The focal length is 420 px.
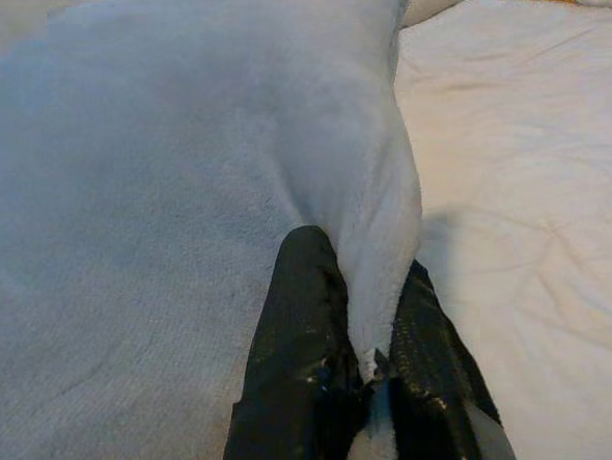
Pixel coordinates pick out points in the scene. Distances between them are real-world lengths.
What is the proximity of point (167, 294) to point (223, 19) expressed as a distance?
93 mm

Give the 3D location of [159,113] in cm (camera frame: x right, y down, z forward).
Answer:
(-4.3, -3.4, 12.5)

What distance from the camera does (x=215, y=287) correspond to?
0.318 ft

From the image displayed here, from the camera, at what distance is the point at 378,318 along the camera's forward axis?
65 millimetres

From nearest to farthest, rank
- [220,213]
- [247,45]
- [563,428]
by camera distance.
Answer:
[220,213] < [247,45] < [563,428]

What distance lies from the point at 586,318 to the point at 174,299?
314 millimetres

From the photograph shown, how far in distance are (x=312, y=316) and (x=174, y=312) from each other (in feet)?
0.14

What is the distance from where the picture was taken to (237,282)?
3.75 inches

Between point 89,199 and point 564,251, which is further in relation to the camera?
point 564,251

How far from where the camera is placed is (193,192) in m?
0.11

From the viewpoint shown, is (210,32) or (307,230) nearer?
(307,230)

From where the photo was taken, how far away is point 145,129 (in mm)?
120

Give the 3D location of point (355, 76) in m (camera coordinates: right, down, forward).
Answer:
(0.013, -0.041, 0.113)

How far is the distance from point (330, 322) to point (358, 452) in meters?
0.02

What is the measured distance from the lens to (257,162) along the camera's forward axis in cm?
11.3

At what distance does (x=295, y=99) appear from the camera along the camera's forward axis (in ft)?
0.38

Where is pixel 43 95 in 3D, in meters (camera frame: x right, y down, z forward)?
(-0.082, -0.042, 0.133)

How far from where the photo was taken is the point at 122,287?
0.10 meters

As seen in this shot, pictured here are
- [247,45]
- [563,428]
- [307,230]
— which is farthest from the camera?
[563,428]

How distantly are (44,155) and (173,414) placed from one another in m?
0.08

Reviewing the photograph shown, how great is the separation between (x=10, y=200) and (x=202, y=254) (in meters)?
0.05

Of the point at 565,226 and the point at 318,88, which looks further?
the point at 565,226

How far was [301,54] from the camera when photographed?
12.2 cm
